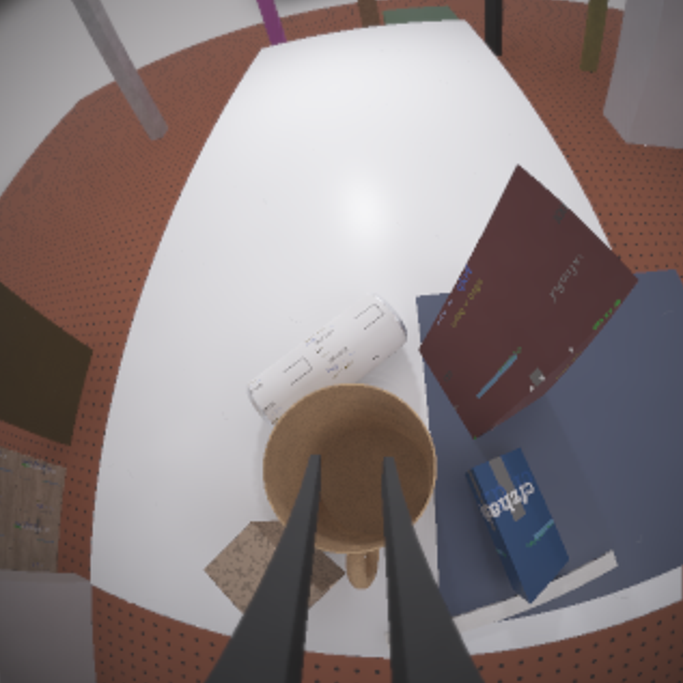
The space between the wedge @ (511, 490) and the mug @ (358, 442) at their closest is 26 millimetres.
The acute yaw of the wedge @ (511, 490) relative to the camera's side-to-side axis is 72°.
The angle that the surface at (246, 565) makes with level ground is 0°.
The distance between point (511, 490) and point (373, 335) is 157 millimetres.
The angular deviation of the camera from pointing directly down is 28°.
